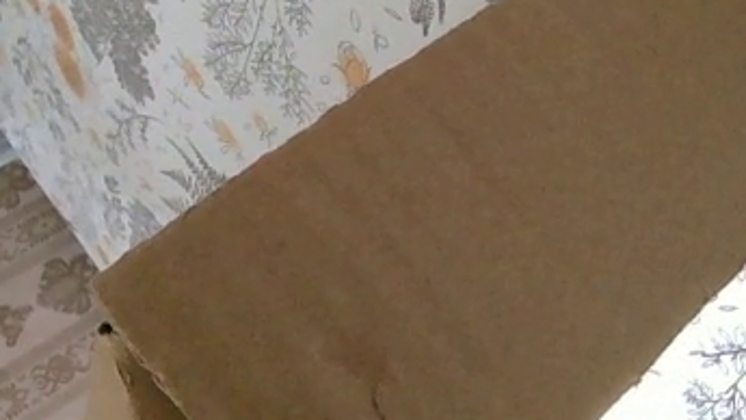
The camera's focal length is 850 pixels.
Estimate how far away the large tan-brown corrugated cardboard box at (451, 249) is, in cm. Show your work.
True size ≈ 5.1 cm
Opposite edges: (314, 123), (615, 399)
Apparent size = √((615 − 314)² + (399 − 123)²) = 408 px
Distance = focal length × true size / apparent size = 850 × 5.1 / 408 = 10.6 cm
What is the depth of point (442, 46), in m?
0.120
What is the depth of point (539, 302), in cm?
10.7
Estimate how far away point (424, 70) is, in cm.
11.8
